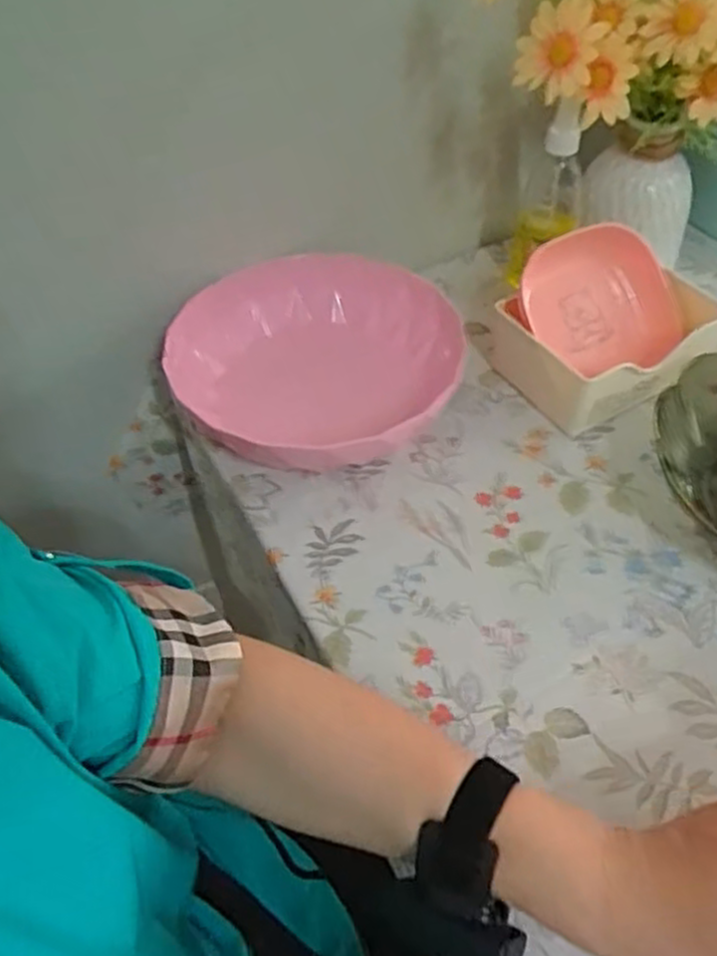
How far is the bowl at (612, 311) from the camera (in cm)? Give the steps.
Edge pixels: (520, 305), (679, 305)
Real size ≈ 13.1 cm
Size in pixels = 679 - 520 = 159 px
Focal length ≈ 760 px
Depth = focal length * real size / size in pixels = 760 * 13.1 / 159 = 62.6 cm
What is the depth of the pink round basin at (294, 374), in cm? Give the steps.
Edge pixels: (161, 357), (465, 357)
Real size ≈ 25.9 cm
Size in pixels = 465 - 161 = 304 px
Depth = focal length * real size / size in pixels = 760 * 25.9 / 304 = 64.8 cm
